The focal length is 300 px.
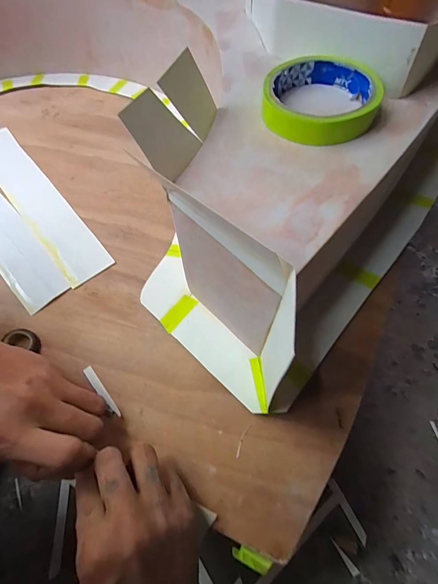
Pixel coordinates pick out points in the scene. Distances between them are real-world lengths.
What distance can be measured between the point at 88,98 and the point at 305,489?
64.5cm

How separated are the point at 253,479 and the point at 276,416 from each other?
2.02 inches

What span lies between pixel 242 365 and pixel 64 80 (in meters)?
0.624

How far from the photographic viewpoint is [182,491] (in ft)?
0.721

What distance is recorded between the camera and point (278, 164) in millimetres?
214

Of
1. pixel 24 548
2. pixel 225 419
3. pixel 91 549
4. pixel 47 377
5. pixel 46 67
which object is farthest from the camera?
pixel 46 67

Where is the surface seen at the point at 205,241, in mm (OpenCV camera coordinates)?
(-9, -34, 207)

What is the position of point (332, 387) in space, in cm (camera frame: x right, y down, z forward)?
(10.1, 8.5, 26.9)

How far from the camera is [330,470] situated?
24.0cm

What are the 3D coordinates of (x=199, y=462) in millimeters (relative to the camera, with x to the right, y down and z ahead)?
(-16, 141, 249)

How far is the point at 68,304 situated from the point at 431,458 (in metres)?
0.542

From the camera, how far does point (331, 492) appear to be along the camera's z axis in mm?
431

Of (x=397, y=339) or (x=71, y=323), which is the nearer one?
(x=71, y=323)

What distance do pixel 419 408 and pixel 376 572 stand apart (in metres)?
0.228

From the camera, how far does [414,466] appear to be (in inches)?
17.26

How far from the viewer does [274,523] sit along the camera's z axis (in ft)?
0.743

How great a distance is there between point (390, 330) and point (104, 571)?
0.531m

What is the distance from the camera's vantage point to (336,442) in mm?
250

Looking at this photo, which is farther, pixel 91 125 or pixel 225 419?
pixel 91 125

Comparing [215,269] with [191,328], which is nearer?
[215,269]

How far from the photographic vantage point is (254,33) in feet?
1.021

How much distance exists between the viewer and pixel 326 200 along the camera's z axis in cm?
19.4

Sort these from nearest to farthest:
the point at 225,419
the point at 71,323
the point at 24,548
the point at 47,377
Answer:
the point at 47,377 → the point at 225,419 → the point at 71,323 → the point at 24,548
